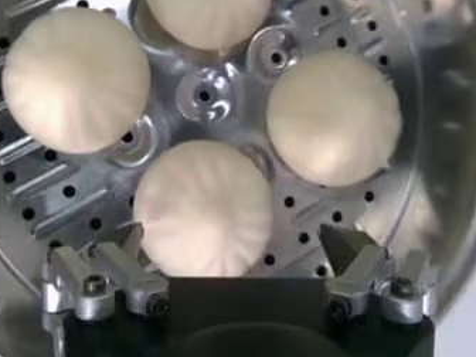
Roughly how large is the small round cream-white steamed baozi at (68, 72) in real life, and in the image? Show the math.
True size ≈ 7.1 cm
Opposite edges: (25, 29), (127, 130)
Apparent size = √((127 - 25)² + (130 - 29)²) = 144 px
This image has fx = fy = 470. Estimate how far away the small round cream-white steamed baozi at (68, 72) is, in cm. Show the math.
Distance from the camera = focal length × true size / apparent size = 470 × 7.1 / 144 = 23.2 cm
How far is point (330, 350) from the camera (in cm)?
13.0
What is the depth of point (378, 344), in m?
0.136
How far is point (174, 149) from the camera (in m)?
0.251
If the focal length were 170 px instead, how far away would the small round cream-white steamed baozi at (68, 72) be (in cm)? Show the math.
Distance from the camera = focal length × true size / apparent size = 170 × 7.1 / 144 = 8.4 cm
